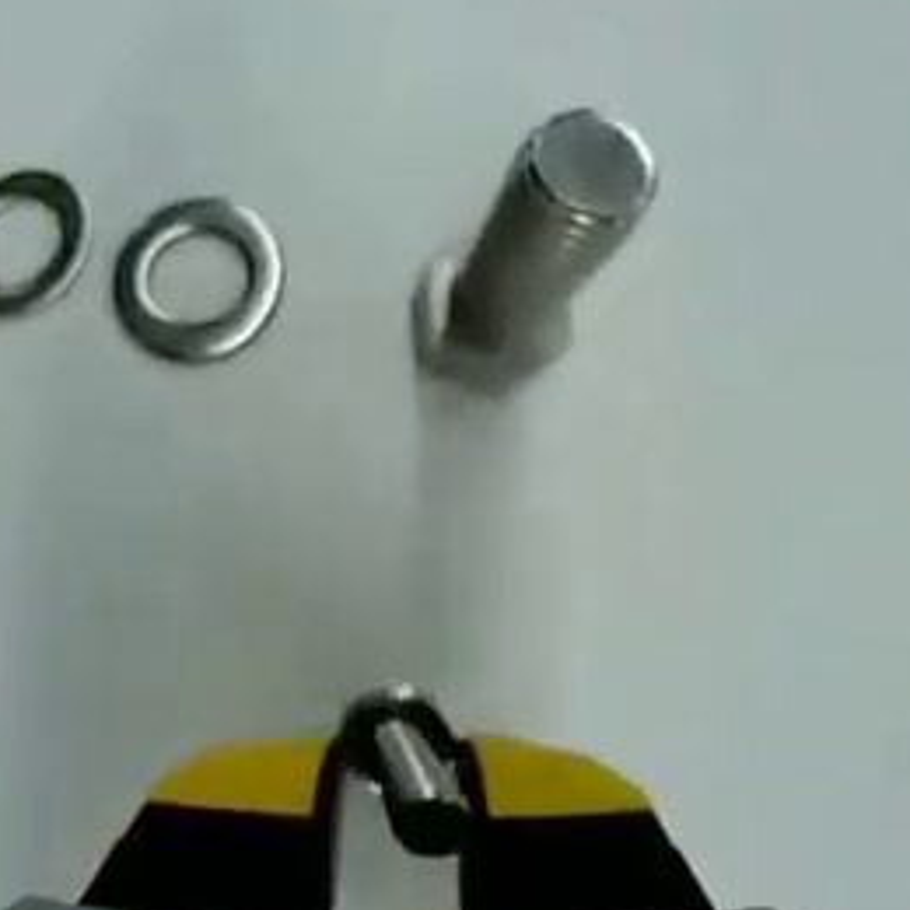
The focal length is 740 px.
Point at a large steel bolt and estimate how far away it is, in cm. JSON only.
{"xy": [530, 246], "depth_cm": 9.8}
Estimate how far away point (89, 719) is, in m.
0.126
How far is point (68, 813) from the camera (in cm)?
12.2
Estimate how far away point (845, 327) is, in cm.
15.6
